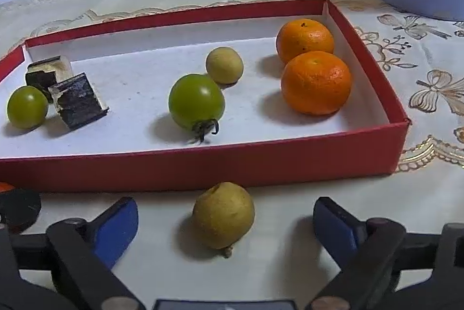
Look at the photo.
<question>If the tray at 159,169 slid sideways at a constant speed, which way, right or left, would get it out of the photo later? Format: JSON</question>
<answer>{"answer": "right"}</answer>
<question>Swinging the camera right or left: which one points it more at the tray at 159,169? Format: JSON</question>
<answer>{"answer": "left"}</answer>
